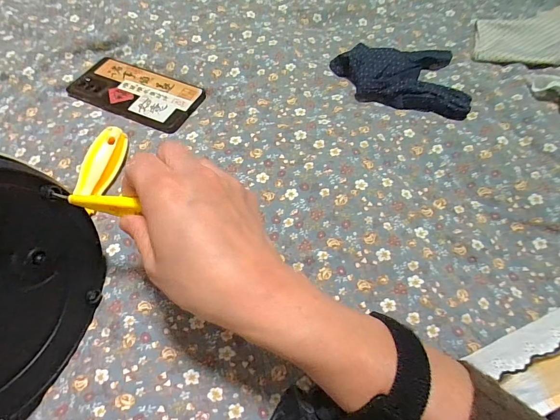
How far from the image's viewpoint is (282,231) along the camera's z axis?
321mm

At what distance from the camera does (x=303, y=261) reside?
0.304m

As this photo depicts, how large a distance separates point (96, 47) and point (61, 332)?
1.233ft

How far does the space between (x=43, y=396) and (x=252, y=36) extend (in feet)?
1.460

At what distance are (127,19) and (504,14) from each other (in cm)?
53.1

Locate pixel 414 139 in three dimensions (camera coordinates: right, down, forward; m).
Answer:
(0.150, -0.079, 0.375)

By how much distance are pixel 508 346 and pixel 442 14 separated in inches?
17.53

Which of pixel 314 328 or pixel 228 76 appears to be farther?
pixel 228 76

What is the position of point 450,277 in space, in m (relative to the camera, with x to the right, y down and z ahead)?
(0.157, 0.062, 0.308)

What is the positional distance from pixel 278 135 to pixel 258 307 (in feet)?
0.728

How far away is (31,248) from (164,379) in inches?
5.56

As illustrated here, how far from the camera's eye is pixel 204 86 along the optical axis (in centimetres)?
41.9

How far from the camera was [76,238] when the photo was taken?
266 mm

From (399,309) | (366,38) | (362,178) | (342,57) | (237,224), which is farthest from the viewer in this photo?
(366,38)

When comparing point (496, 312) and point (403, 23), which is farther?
point (403, 23)

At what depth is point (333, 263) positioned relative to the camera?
304 millimetres

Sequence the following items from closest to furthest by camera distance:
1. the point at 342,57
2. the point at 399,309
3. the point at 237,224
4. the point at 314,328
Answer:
the point at 314,328 → the point at 237,224 → the point at 399,309 → the point at 342,57

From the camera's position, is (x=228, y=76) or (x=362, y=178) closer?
(x=362, y=178)

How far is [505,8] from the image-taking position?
19.04 inches

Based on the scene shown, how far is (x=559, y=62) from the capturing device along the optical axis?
0.409m

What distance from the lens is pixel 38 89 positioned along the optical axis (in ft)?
1.380

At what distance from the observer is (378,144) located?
36.0 cm

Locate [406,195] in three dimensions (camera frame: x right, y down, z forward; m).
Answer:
(0.128, -0.014, 0.339)
